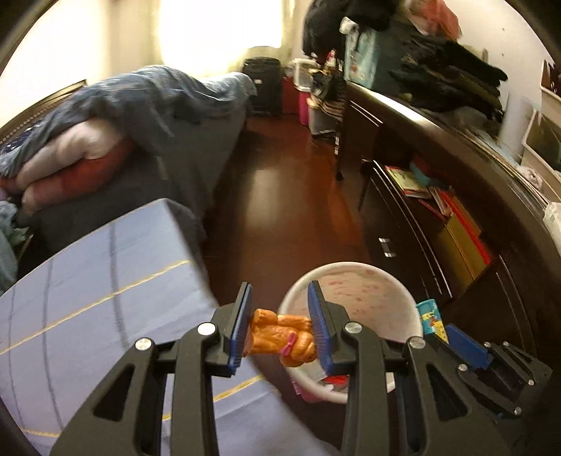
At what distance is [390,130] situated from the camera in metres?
0.66

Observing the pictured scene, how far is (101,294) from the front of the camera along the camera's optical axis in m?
0.19

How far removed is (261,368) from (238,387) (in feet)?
1.70

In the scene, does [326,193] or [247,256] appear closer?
[247,256]

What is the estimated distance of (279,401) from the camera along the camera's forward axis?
142 mm

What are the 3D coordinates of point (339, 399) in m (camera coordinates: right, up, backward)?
(0.070, -0.202, -0.198)

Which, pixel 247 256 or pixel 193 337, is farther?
pixel 247 256

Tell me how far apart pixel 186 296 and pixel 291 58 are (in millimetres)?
2896

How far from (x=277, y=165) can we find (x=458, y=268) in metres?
1.28

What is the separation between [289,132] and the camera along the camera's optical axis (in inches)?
76.64

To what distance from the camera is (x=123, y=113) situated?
270 millimetres

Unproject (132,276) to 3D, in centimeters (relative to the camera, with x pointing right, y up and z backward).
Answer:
(-18.6, -5.5, -21.9)

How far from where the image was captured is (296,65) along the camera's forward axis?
1.66m

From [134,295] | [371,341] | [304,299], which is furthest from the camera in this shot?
[304,299]

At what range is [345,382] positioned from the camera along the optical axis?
0.39 meters

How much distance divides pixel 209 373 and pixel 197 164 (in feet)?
2.51

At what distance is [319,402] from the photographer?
0.49 meters

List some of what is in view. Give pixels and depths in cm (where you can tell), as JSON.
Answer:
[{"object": "white speckled bin", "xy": [354, 281], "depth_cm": 36.3}, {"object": "desk", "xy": [88, 298]}]
